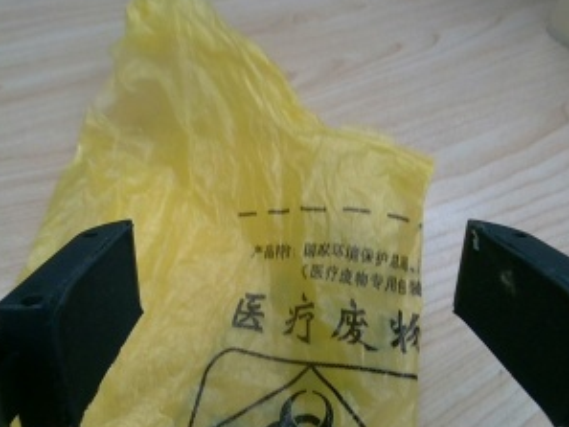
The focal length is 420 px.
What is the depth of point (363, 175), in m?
0.157
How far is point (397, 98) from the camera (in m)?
0.248
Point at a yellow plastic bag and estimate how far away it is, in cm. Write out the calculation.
Pixel: (269, 200)
Edge pixels: (49, 216), (420, 236)
Span in pixels = √((420 - 49)² + (236 - 216)²) = 372 px
Physical span ≈ 15.3 cm
Distance from the camera = focal length × physical span / span in pixels = 420 × 15.3 / 372 = 17.3 cm
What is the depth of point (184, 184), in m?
0.187
